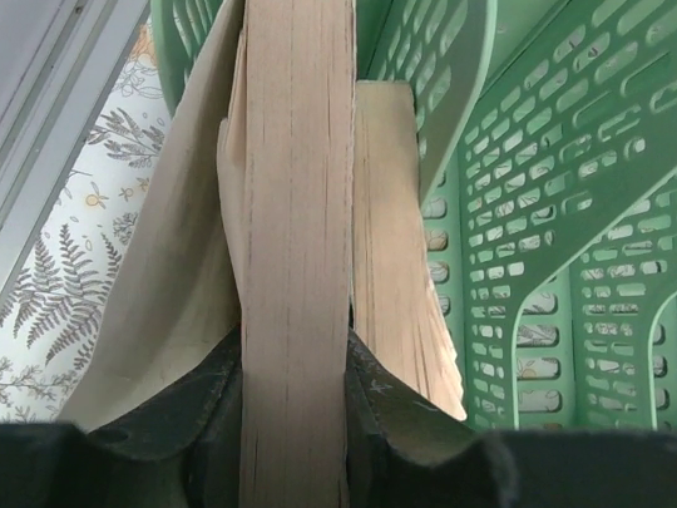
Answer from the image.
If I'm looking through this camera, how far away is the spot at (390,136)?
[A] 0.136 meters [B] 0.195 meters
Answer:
[B]
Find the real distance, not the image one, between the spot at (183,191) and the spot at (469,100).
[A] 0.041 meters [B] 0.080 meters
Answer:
[B]
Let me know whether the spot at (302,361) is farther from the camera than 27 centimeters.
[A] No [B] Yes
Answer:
[A]
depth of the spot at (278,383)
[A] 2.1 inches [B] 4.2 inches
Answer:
[B]
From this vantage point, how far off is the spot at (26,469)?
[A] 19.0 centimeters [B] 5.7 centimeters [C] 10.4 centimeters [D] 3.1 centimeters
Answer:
[D]
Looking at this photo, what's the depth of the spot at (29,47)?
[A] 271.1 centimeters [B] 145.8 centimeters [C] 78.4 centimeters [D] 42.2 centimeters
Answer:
[D]
